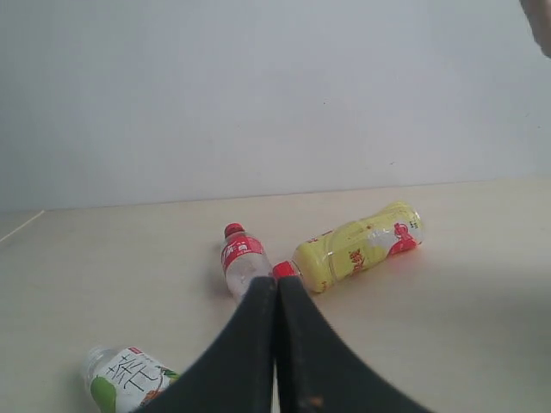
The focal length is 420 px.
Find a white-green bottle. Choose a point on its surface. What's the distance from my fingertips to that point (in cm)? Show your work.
Where the fingertips would meet: at (272, 303), depth ≈ 12.0 cm
White-green bottle: at (125, 378), depth ≈ 40.3 cm
Forward = object depth − fingertip depth = 40.3 − 12.0 = 28.3 cm
Right of the fingertips ≈ -14.0 cm
Down from the fingertips ≈ 14.5 cm
Distance = √(forward² + right² + down²) = √(28.3² + (-14.0)² + 14.5²) = 34.7 cm
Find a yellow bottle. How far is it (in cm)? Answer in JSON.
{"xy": [356, 254], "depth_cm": 51.5}
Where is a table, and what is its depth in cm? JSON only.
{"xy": [482, 327], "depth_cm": 42.3}
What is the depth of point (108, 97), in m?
0.83
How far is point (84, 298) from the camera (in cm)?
65.9
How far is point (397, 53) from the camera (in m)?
0.61
